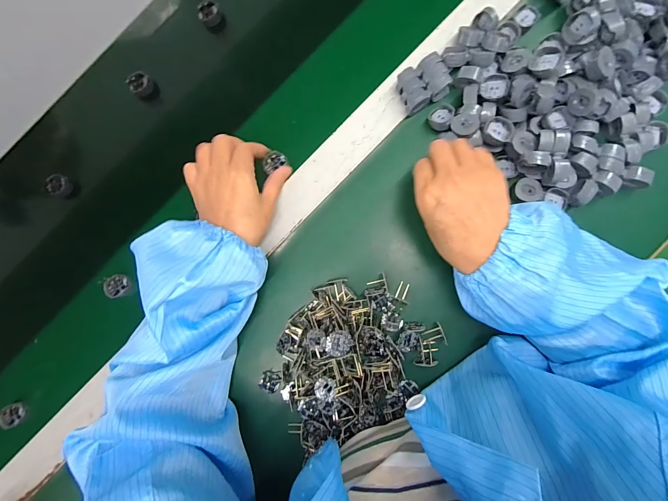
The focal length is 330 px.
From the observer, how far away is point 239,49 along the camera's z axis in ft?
2.54

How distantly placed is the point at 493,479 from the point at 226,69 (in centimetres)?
89.6

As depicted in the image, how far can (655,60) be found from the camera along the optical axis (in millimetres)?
335

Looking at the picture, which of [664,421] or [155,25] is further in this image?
[155,25]

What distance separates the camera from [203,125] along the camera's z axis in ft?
2.70

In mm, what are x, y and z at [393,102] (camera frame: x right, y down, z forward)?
(69, -172, 380)

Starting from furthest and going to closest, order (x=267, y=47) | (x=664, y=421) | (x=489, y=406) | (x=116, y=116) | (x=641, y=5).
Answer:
1. (x=267, y=47)
2. (x=116, y=116)
3. (x=641, y=5)
4. (x=489, y=406)
5. (x=664, y=421)

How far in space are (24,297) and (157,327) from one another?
67.8cm

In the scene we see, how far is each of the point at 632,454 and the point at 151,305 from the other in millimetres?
351

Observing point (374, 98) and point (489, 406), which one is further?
point (374, 98)

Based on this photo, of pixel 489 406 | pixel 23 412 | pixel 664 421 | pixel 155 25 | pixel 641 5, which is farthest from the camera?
pixel 155 25

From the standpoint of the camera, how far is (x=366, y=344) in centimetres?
35.7

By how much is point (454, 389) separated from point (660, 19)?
0.44m

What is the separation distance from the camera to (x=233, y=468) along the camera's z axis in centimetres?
32.1

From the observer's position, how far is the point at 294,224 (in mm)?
382

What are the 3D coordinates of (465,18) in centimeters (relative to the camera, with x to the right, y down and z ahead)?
(15.2, -27.1, 38.0)

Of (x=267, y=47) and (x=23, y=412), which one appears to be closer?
(x=23, y=412)

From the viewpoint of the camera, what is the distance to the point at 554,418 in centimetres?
23.6

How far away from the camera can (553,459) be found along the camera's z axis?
0.773ft

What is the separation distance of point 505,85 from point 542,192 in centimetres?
11.9

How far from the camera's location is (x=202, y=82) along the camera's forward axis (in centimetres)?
76.9

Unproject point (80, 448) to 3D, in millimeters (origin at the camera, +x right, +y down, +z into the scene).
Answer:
(-236, 184, 303)

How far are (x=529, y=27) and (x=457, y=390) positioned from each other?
1.327ft
